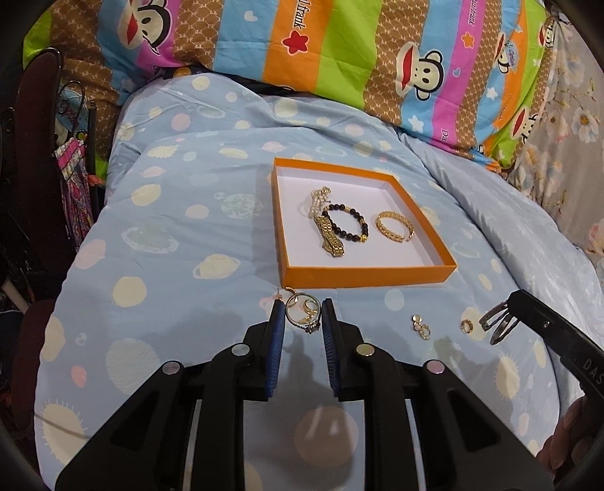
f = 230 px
Between point x=182, y=428 and point x=140, y=221, which is further from where the shot was taken? Return JSON. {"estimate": "point x=140, y=221"}
Tell me how far into the scene point x=476, y=239 sits, measured from the camera. Measure in centimetres. Return JSON. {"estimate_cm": 36.3}
Work out how far point x=182, y=428 is from point x=459, y=273. Measure in centimetres. Return JSON. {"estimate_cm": 35.0}
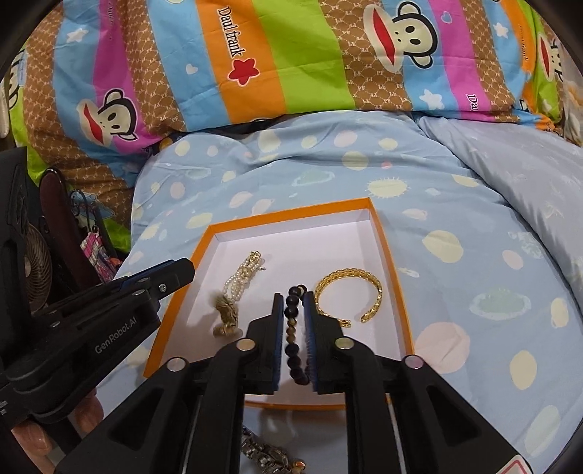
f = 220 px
Between point x=380, y=302 and point x=337, y=280, which is further from where the shot was taken? Return JSON. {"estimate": "point x=337, y=280"}
Tell me how far into the scene point x=340, y=433 sits, measured from the camera. Measure in centimetres. Return JSON. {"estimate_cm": 10.8}
Work out how far point x=337, y=280 is from point x=246, y=292. Measure in centimetres. Return JSON. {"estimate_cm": 9.2}
